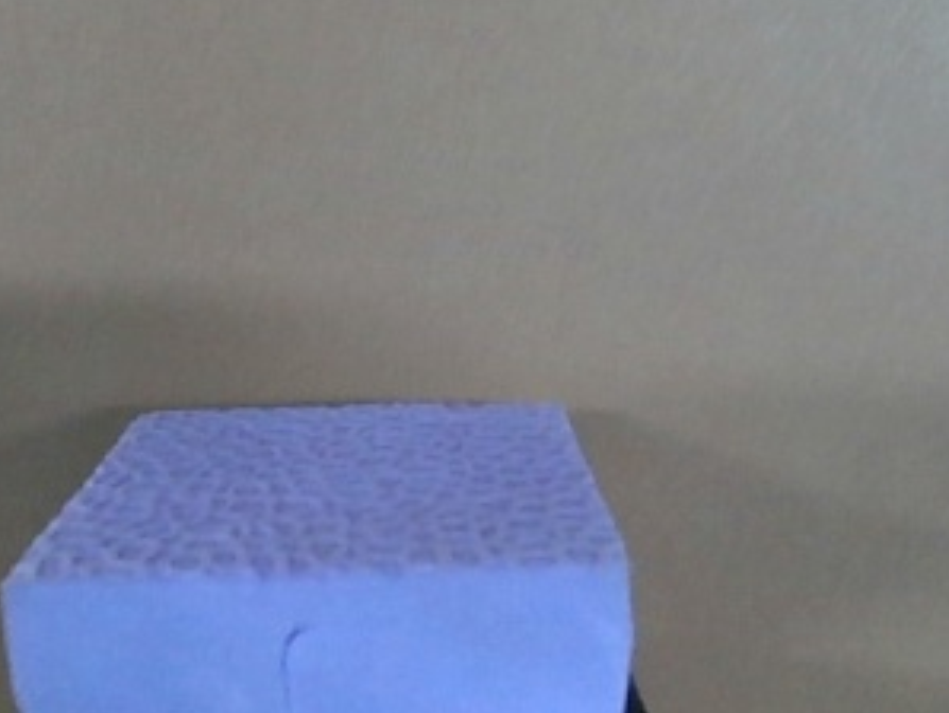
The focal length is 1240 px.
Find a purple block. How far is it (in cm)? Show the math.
Position in the image: (320, 641)
Edge pixels: (17, 698), (622, 698)
Size in the image = 622 - 17 = 605 px
Actual size ≈ 5.8 cm
Distance from the camera = focal length * actual size / size in the image = 1240 * 5.8 / 605 = 11.9 cm
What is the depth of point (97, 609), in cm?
11.6
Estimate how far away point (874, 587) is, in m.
0.182
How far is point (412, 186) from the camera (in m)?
0.183
